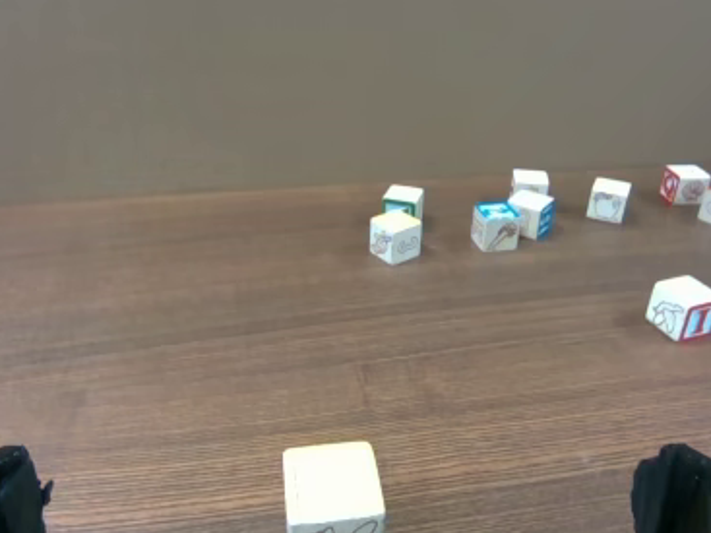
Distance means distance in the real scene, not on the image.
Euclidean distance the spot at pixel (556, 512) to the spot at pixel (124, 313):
12 inches.
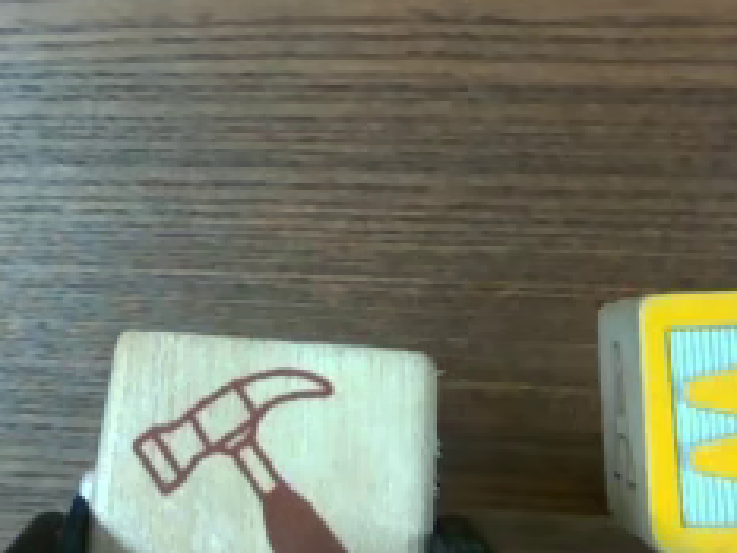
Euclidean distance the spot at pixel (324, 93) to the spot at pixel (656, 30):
2 inches.
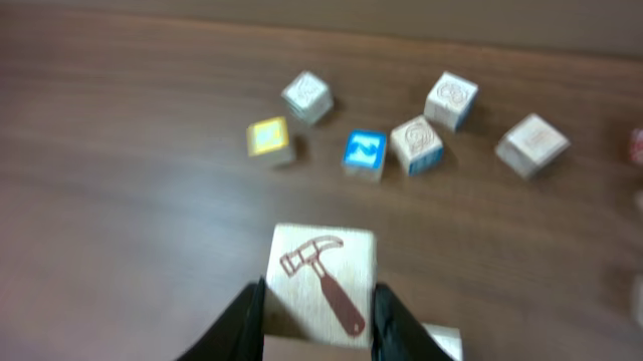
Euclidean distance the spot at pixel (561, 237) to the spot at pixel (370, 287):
9 inches.
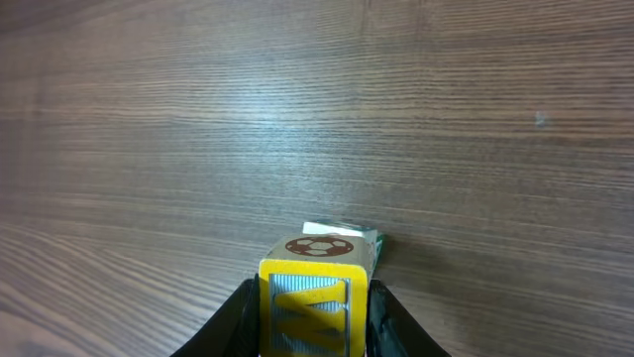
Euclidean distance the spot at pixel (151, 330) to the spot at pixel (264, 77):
9 inches.
